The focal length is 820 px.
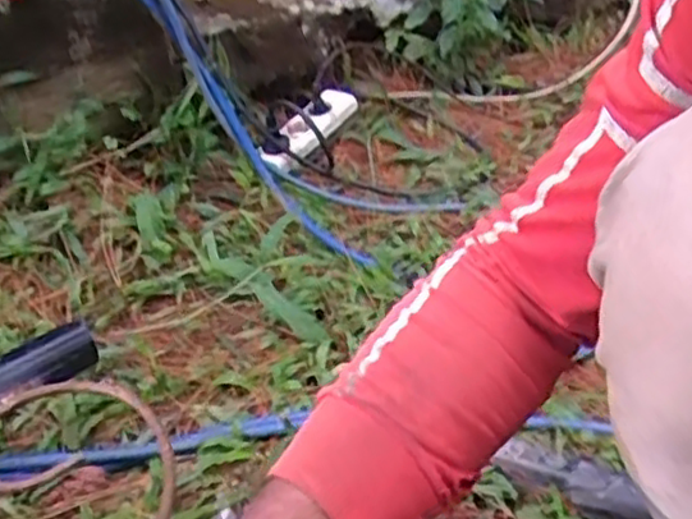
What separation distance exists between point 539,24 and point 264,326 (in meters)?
0.829

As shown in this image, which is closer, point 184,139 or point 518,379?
point 518,379

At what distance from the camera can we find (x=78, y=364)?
2.172 ft

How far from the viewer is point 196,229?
976mm

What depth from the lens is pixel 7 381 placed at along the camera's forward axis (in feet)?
2.059

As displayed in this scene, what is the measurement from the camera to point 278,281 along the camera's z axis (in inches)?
34.16

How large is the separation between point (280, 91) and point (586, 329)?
0.801 m

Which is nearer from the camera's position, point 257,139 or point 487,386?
point 487,386

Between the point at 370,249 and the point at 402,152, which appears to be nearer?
the point at 370,249

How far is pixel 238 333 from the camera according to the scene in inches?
33.01

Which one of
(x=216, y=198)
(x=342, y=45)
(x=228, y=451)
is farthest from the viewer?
(x=342, y=45)

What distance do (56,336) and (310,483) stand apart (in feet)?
1.225

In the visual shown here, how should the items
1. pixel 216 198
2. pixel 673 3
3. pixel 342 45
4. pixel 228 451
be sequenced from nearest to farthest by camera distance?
pixel 673 3, pixel 228 451, pixel 216 198, pixel 342 45

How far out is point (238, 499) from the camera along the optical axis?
653 mm

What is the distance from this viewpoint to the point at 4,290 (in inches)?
34.05

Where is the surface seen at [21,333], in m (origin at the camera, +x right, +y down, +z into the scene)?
(-0.321, 0.073, 0.805)

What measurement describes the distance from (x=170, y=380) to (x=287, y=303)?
0.153m

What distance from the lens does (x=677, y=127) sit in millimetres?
280

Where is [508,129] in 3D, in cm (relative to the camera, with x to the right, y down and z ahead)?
(23.5, -18.8, 118.9)

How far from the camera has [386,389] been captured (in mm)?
386

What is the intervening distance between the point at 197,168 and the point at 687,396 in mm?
846

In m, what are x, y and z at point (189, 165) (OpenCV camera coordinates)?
(-0.197, -0.118, 1.025)

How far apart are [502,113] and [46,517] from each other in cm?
87.5
